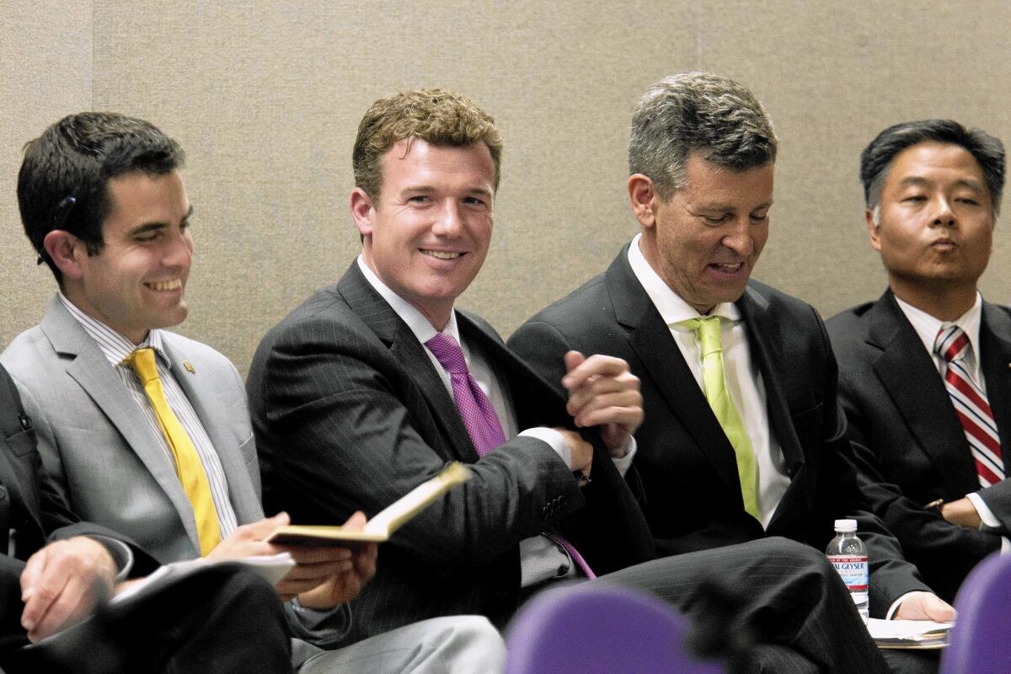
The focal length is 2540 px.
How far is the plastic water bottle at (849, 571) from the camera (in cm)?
616.8
